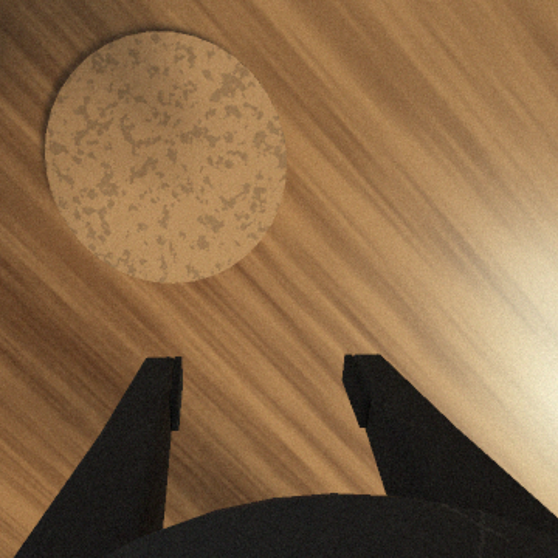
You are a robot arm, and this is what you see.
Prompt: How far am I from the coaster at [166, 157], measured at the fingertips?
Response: Roughly 0.103 m.

